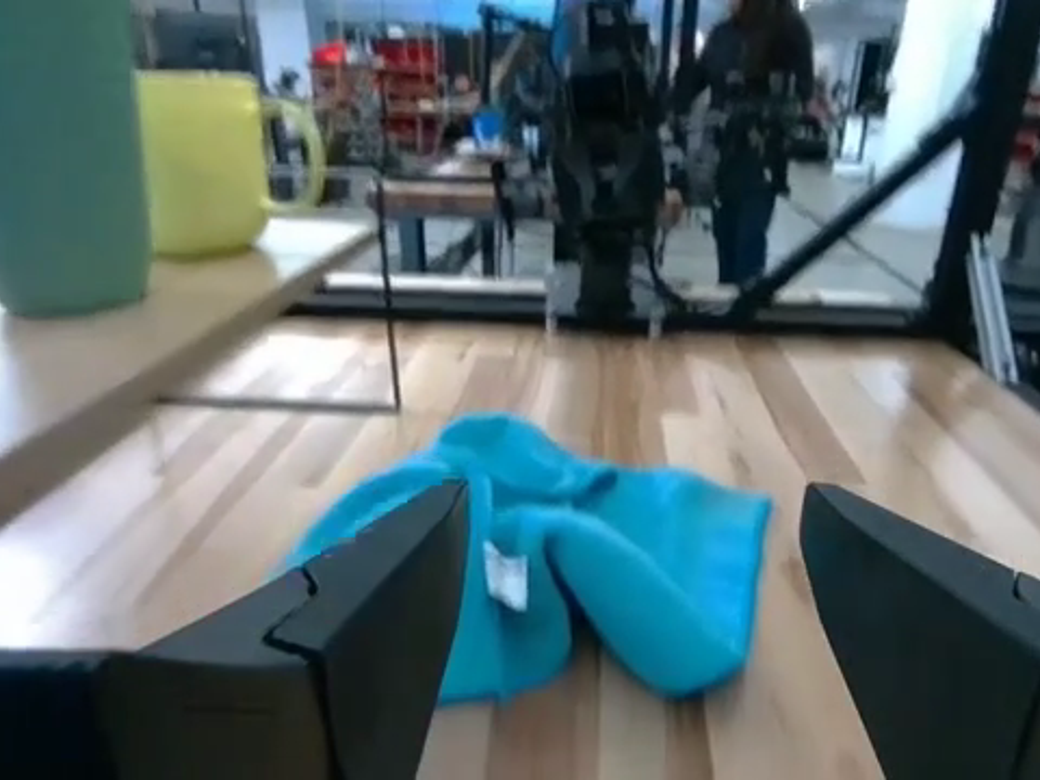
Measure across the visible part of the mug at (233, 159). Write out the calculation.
Physical size: about 9.1 cm
Endpoints: (226, 73), (241, 248)
Size in pixels = sqrt((241 - 226)^2 + (248 - 73)^2) = 176 px
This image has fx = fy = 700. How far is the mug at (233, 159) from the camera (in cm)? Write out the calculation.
Distance = focal length * physical size / size in pixels = 700 * 9.1 / 176 = 36.2 cm
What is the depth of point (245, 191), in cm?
38.4
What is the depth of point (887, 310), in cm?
77.1
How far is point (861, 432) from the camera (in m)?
0.540
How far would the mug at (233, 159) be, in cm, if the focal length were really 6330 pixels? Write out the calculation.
Distance = focal length * physical size / size in pixels = 6330 * 9.1 / 176 = 327.3 cm
